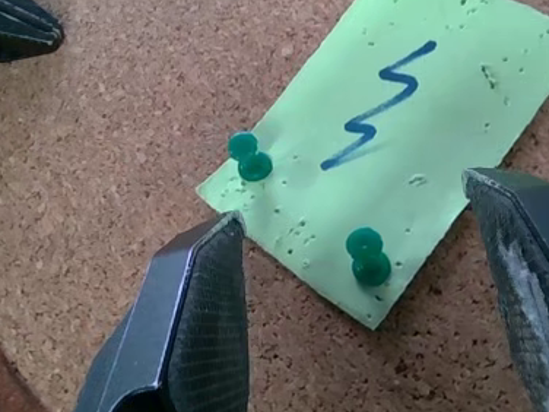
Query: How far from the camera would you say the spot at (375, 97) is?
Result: It's roughly 13.8 centimetres from the lens.
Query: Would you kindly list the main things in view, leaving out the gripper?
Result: Green paper, two green push pins, cork surface
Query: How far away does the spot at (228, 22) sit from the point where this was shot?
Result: The camera is 15.7 centimetres from the spot at (228, 22).
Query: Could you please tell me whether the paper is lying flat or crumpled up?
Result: The paper is lying flat.
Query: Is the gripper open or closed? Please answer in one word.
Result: Open
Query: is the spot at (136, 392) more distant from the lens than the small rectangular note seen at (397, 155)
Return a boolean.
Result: False
